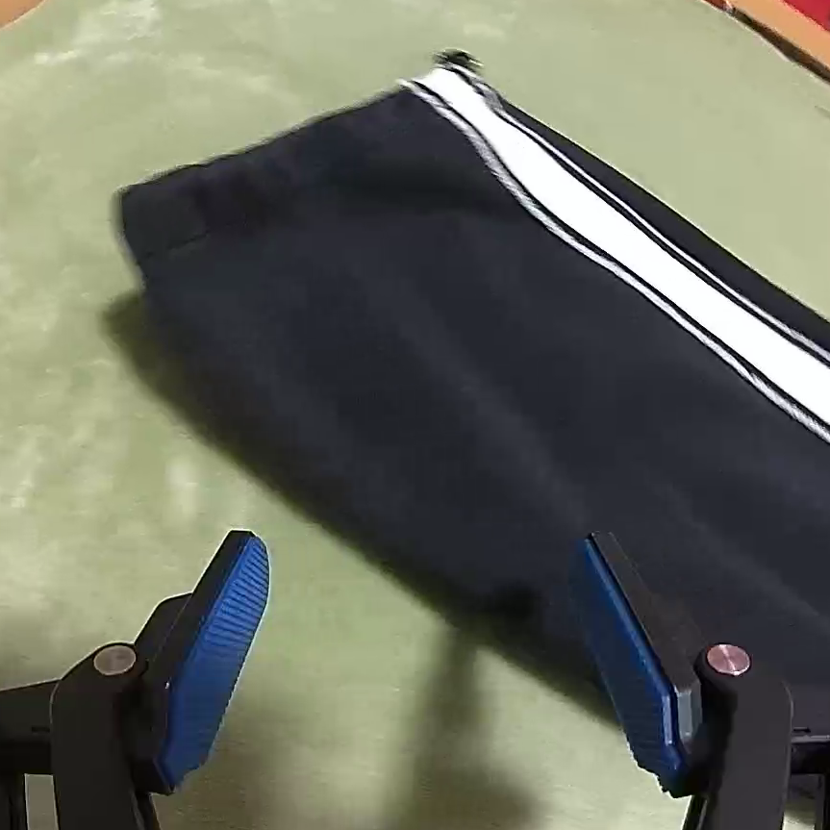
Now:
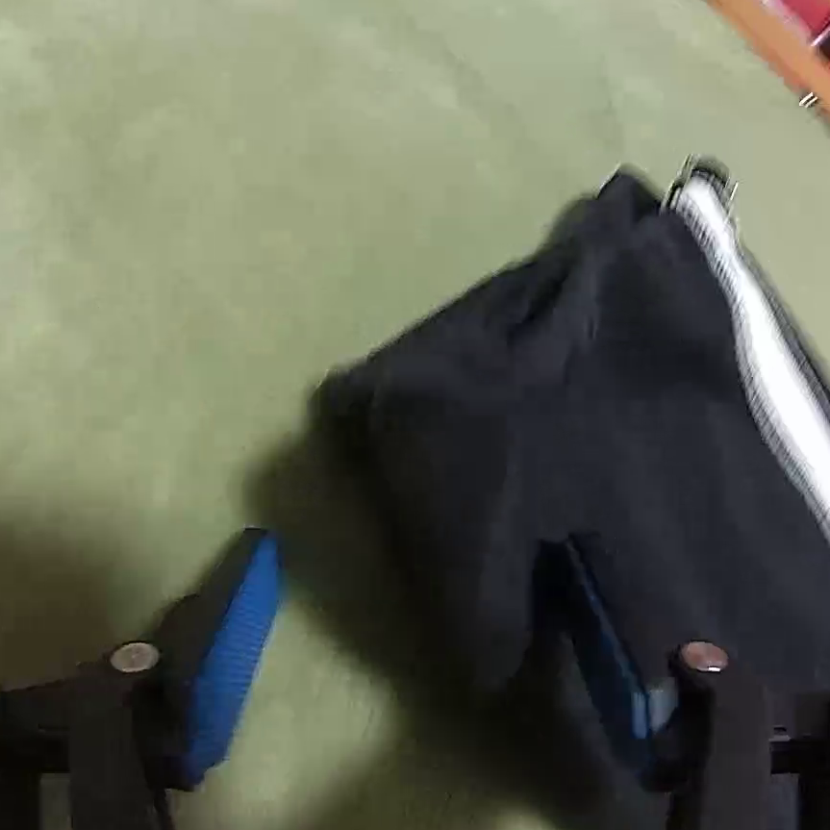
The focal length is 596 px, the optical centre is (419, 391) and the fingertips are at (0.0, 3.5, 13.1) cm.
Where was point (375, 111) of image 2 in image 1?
[203, 109]
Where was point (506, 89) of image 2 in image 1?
[326, 65]
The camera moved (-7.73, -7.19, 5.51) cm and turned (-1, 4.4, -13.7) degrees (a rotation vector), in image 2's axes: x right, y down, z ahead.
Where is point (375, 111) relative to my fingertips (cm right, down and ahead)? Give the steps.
In image 1: (203, 109)
Lens distortion: too large to triangulate
Depth ≈ 20.4 cm
Right of the camera ≈ -1.6 cm
Down from the camera ≈ -10.4 cm
From the fingertips = (right, down, depth) - fingertips = (-1.6, -10.4, 20.4) - (0.0, 3.5, 13.1) = (-1.6, -13.9, 7.3) cm
Between the fingers? no
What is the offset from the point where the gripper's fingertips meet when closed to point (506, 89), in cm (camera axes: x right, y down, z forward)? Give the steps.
In image 1: (326, 65)
Lens distortion: too large to triangulate
Depth ≈ 26.7 cm
Right of the camera ≈ 4.3 cm
Down from the camera ≈ -15.0 cm
From the fingertips = (right, down, depth) - fingertips = (4.3, -15.0, 26.7) - (0.0, 3.5, 13.1) = (4.3, -18.5, 13.6) cm
Between the fingers? no
